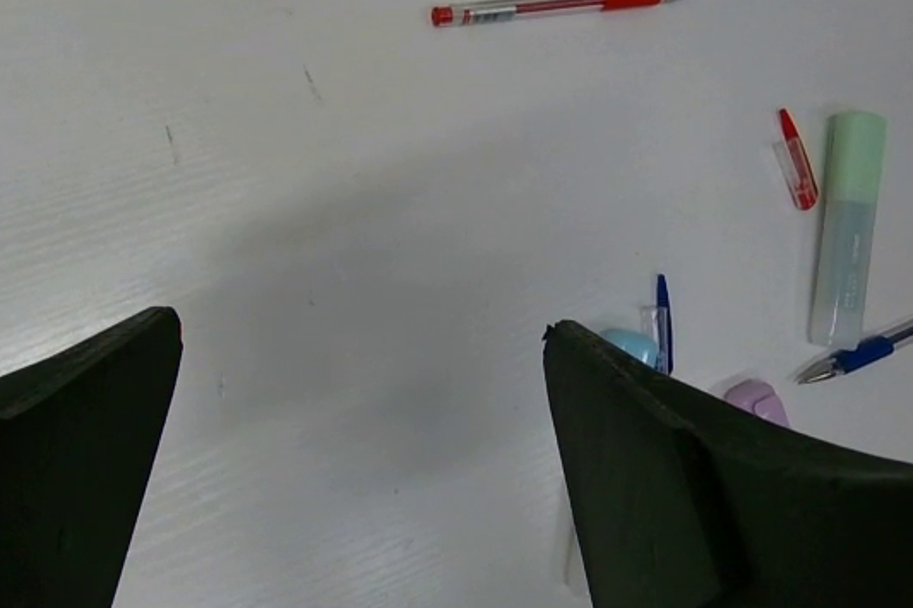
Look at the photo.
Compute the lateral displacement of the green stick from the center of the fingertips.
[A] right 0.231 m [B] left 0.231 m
A

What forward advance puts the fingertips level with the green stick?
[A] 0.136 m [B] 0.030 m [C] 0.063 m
A

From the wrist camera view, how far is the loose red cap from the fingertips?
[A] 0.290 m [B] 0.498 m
A

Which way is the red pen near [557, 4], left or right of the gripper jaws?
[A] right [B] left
A

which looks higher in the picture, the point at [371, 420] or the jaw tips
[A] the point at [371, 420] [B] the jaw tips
B

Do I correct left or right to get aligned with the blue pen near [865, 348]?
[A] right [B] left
A

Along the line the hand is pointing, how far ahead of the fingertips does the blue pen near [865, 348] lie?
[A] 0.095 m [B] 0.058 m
A

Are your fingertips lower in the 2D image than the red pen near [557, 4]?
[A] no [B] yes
B

